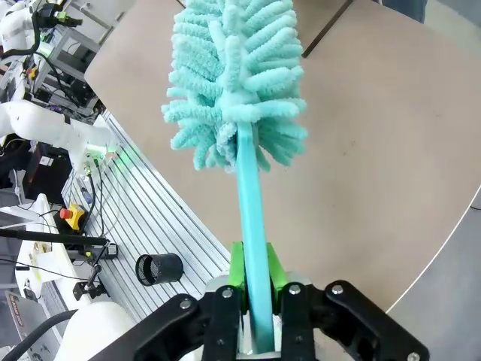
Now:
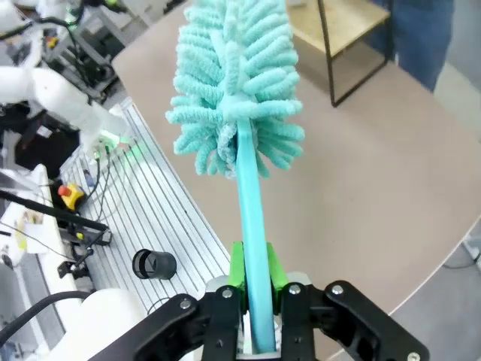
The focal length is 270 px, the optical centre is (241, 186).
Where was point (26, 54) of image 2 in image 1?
[12, 91]
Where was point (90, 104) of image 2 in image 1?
[68, 122]
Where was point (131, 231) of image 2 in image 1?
[135, 239]
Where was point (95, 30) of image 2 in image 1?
[73, 50]
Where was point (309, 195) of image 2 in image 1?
[296, 162]
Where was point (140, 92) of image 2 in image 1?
[112, 97]
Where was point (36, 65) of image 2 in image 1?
[21, 99]
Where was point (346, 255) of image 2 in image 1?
[352, 222]
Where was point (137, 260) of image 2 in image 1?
[141, 267]
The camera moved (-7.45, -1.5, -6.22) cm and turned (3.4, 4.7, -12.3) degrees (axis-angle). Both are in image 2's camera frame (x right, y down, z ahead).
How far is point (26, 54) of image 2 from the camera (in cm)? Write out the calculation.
Same point in image 1: (12, 91)
Lens distortion: too large to triangulate
Depth ≈ 177.1 cm
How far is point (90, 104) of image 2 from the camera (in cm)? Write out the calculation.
Same point in image 1: (68, 122)
Lens distortion: too large to triangulate
Depth ≈ 79.1 cm
